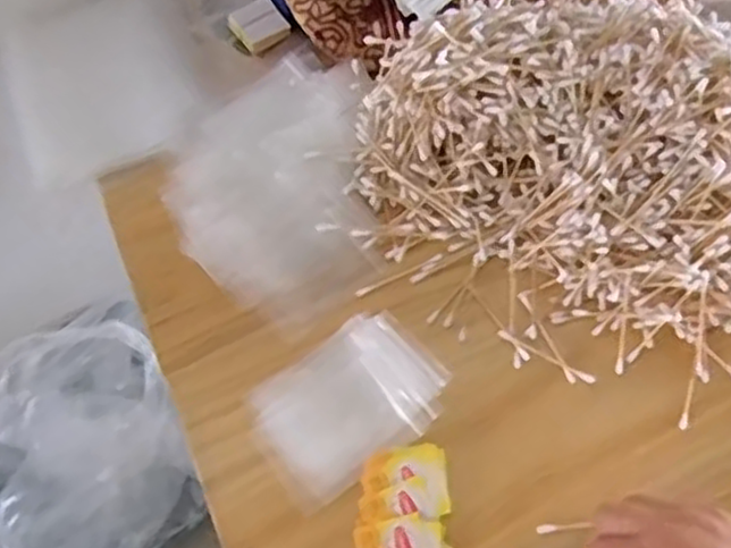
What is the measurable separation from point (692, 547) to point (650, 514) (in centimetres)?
3.5

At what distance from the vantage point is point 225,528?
0.530m

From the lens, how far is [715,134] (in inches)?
22.31

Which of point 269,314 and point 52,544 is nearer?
point 269,314

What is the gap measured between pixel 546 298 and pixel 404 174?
5.82 inches

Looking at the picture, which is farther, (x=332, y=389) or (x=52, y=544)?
(x=52, y=544)

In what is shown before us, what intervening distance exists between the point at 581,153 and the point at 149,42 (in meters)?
0.391

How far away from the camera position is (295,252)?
2.035ft

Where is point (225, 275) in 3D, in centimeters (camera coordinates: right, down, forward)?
(-10.5, 0.1, 61.1)

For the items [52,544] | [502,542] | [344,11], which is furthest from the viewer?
[52,544]

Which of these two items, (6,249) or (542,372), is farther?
(6,249)

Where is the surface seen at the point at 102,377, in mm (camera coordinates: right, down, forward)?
(-332, 131, 1034)

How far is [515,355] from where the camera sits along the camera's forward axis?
0.570m

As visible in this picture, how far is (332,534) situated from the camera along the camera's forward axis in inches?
20.44

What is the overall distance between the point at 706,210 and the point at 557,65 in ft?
0.492

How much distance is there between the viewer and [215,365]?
0.585m

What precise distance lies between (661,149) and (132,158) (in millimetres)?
418

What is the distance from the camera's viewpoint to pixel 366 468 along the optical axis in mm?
533

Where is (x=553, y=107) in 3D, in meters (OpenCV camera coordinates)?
(0.139, -0.124, 0.603)

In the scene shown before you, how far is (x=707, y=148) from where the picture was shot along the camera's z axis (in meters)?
0.566

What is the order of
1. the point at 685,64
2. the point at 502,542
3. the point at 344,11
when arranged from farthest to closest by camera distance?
the point at 344,11
the point at 685,64
the point at 502,542

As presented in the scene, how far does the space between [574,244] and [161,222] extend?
0.319 m

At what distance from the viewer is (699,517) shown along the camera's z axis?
44.0cm
